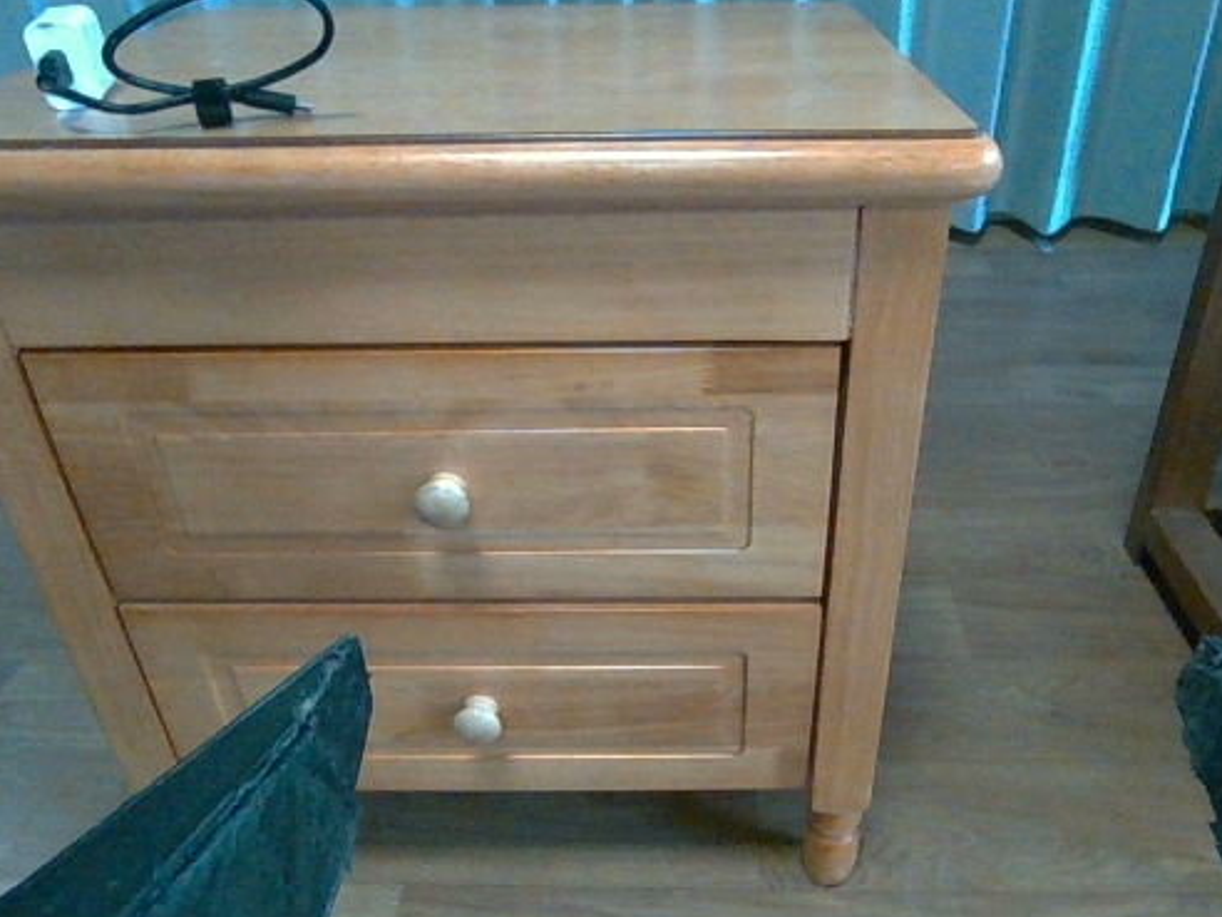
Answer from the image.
<question>Longest side of the drawer at (x=614, y=470) — how long? Measure in centimetres. Number only.</question>
<answer>36.2</answer>
